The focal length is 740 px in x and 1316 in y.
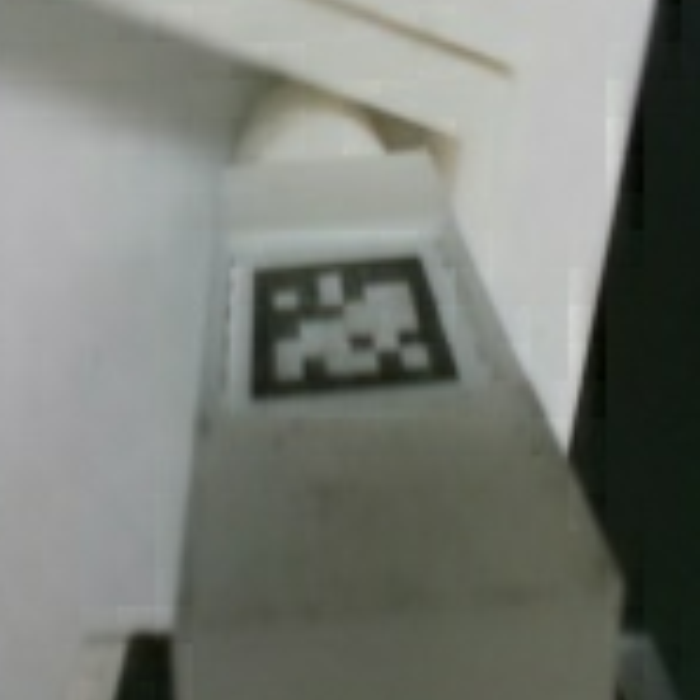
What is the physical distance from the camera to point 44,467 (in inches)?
5.74

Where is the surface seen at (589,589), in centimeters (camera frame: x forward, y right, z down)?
(6.3, 2.0, 1.1)

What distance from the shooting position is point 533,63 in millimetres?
117

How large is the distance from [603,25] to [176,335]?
0.083m

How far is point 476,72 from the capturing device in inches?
4.56

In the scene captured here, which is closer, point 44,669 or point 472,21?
point 472,21

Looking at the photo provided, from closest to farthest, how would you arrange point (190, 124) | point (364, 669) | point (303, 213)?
point (364, 669) → point (303, 213) → point (190, 124)

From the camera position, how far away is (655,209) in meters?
0.156

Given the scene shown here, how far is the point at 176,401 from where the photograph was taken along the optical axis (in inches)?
5.78

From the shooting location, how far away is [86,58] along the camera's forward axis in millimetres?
131

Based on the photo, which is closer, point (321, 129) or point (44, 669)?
point (321, 129)

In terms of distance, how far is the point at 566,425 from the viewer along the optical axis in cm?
13.0

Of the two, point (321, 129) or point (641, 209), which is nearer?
point (321, 129)

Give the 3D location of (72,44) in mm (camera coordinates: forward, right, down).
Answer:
(130, -50, -31)

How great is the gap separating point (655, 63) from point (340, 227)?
8.3 cm

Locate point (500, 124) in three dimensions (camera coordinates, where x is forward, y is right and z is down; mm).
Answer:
(118, 24, -20)

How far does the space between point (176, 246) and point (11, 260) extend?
1.20 inches

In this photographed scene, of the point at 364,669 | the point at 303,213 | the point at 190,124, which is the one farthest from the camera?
the point at 190,124

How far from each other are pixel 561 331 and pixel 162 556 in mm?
83

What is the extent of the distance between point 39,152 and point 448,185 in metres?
0.074

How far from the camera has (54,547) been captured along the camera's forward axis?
0.149 meters

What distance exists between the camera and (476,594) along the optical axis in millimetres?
62

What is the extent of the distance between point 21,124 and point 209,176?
3.4 centimetres
